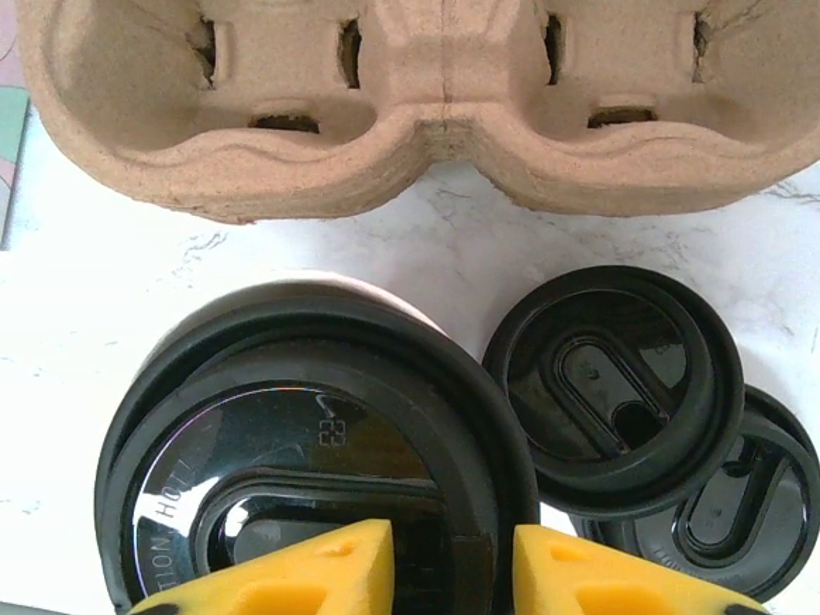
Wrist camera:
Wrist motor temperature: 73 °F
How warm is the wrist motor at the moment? The wrist motor is at 73 °F.
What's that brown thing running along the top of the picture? A molded cardboard cup carrier
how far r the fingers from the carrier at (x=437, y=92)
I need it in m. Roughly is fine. About 0.11m
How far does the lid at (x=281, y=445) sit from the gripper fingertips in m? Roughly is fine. About 0.04m
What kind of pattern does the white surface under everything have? Grey marble-like veining
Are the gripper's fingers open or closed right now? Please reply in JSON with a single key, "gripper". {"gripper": "open"}
